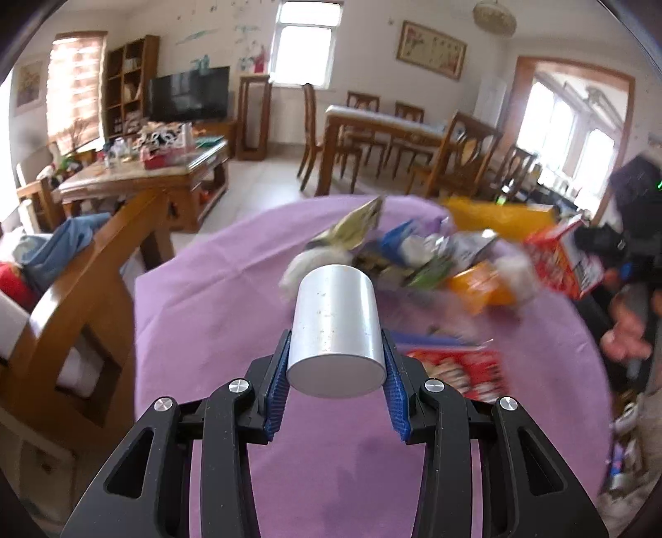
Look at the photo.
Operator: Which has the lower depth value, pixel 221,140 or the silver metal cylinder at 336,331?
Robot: silver metal cylinder at 336,331
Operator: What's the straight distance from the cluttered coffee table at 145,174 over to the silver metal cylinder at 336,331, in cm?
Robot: 170.9
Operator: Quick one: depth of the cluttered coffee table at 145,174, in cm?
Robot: 117.3
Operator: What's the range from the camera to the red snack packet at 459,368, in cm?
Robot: 16.6
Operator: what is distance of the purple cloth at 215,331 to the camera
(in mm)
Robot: 200
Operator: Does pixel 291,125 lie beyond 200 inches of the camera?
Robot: no
